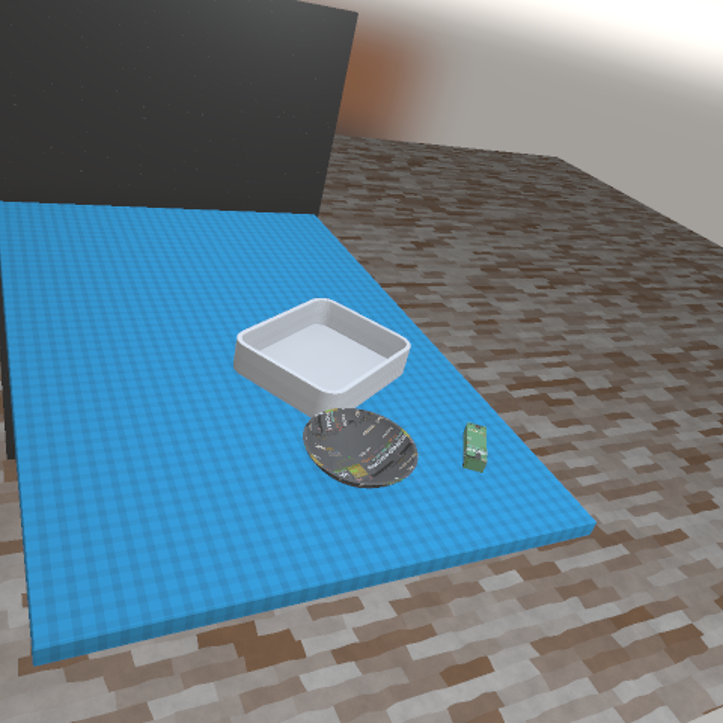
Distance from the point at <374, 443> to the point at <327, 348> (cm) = 29 cm
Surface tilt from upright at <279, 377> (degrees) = 1 deg
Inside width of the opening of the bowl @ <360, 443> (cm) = 16 cm
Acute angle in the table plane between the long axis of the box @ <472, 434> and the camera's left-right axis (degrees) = 82 deg
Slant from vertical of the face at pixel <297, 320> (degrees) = 1 deg
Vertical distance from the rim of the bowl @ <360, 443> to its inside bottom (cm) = 5 cm
